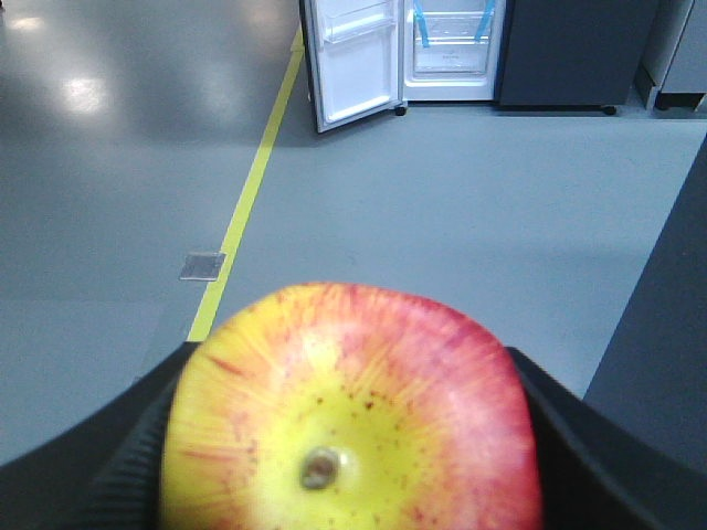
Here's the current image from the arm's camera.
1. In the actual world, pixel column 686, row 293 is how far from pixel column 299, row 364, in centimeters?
87.3 cm
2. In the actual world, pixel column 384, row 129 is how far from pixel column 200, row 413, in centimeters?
215.8 cm
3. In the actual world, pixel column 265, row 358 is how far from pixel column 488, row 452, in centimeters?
3.8 cm
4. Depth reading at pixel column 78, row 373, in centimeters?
144.0 cm
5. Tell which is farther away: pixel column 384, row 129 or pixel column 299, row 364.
pixel column 384, row 129
